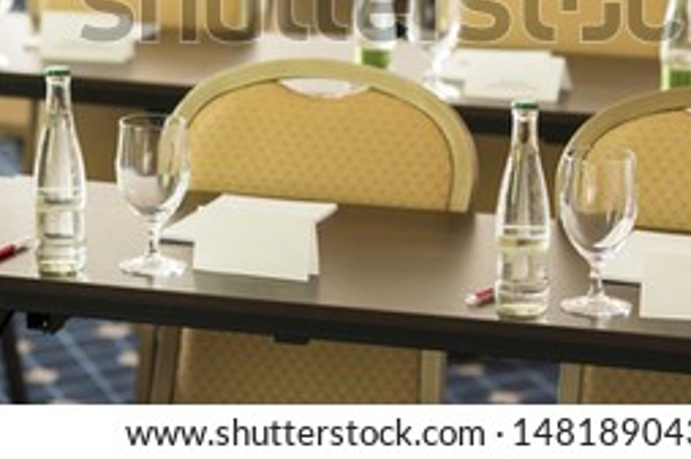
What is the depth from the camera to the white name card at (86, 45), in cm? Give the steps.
Edges: (37, 35), (136, 40)
Physical size across the view: about 19.9 cm
Size in the image = sqrt((136 - 37)^2 + (40 - 35)^2) = 99 px
Focal length: about 2570 px
Depth = focal length * physical size / size in the image = 2570 * 19.9 / 99 = 516.6 cm
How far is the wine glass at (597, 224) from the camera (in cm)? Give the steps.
Edges: (597, 149), (597, 320)
Physical size across the view: about 21.8 cm
Size in the image = 320 - 149 = 171 px
Depth = focal length * physical size / size in the image = 2570 * 21.8 / 171 = 327.6 cm
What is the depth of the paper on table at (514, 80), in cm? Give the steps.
Edges: (445, 71), (566, 79)
Physical size across the view: about 23.1 cm
Size in the image = sqrt((566 - 445)^2 + (79 - 71)^2) = 121 px
Depth = focal length * physical size / size in the image = 2570 * 23.1 / 121 = 490.6 cm
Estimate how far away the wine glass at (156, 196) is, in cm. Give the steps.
Edges: (152, 114), (152, 278)
Physical size across the view: about 22.0 cm
Size in the image = 278 - 114 = 164 px
Depth = focal length * physical size / size in the image = 2570 * 22.0 / 164 = 344.8 cm
